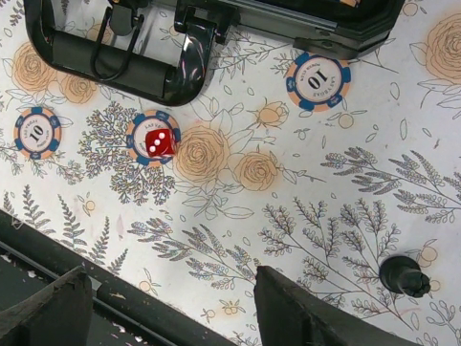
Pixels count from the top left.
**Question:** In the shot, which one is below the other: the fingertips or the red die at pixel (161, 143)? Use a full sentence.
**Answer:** In the shot, the fingertips are below the red die at pixel (161, 143).

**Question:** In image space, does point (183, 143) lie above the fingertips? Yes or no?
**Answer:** Yes.

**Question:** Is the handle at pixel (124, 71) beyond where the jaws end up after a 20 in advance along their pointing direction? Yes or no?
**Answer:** no

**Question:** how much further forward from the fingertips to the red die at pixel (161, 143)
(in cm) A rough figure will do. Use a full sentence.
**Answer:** The approach-axis offset between the TCP and the red die at pixel (161, 143) is 14 cm.

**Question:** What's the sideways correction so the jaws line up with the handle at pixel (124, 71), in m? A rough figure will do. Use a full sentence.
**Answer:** To line the gripper up with the handle at pixel (124, 71), it needs to move 0.03 m left.

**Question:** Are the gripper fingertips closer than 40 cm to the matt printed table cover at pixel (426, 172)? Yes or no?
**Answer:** yes

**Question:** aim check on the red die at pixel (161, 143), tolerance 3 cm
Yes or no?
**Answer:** no

